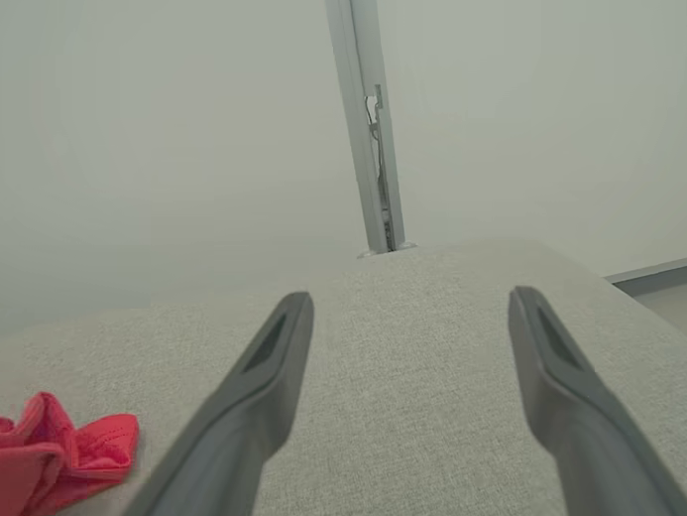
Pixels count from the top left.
Camera distance of the point at (40,22)?
=> The camera is 664 millimetres from the point at (40,22).
Give me the range from the camera to the point at (306,503).
=> I'd estimate 251 millimetres.
Along the viewing direction, how far away is the point at (470,19)?
=> The point at (470,19) sits about 723 millimetres away.
Does the point at (311,246) lie farther from the camera than the point at (57,346)? Return a boolean.
=> True
Seen from the camera, which is farther off, the point at (475,386) or the point at (559,20)?
=> The farther one is the point at (559,20).
If you stretched a string from the point at (40,22) straight to the point at (311,246), how long would it be?
=> I'd say 468 millimetres.
